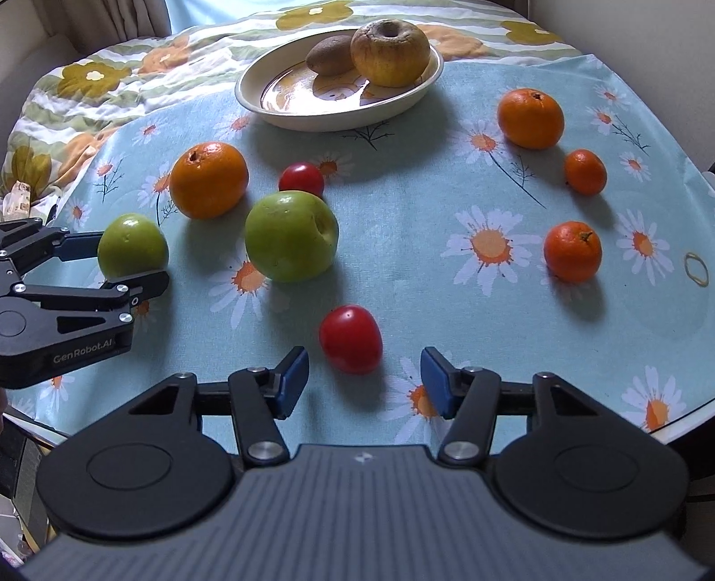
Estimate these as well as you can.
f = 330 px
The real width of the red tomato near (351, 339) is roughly 3.0cm.
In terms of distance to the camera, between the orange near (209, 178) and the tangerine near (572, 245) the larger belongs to the orange.
